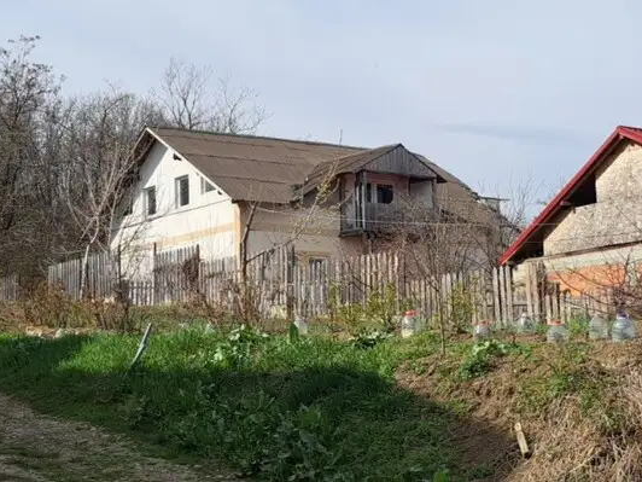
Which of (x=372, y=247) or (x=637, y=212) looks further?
(x=372, y=247)

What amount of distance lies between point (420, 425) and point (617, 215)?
14846 millimetres

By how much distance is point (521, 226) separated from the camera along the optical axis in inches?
1370

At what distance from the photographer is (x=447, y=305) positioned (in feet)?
41.5

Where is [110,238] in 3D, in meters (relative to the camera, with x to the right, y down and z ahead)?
(-7.93, -0.09, 34.29)

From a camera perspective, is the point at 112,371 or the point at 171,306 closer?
the point at 112,371

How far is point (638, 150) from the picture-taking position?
69.4 ft

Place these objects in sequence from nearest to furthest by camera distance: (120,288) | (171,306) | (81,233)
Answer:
1. (120,288)
2. (171,306)
3. (81,233)

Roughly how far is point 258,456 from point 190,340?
14.0 ft

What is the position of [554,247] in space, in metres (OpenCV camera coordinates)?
(5.97, 0.15, 22.99)

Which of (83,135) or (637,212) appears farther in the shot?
(83,135)

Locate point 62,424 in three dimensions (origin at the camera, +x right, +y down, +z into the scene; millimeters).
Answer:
(-2922, 2072, 10292)

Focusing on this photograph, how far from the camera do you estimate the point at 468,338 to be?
1062 centimetres

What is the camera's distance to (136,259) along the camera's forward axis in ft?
95.2

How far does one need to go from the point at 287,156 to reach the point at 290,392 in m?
26.1

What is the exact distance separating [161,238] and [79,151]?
10054 mm

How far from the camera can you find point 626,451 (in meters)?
6.05

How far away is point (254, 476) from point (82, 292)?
12856 millimetres

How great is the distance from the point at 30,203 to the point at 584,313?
32492 millimetres

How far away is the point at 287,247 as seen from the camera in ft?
67.8

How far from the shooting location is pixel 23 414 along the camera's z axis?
1093 cm

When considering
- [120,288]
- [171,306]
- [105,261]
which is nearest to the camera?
[120,288]

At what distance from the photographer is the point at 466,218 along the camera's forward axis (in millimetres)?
32726
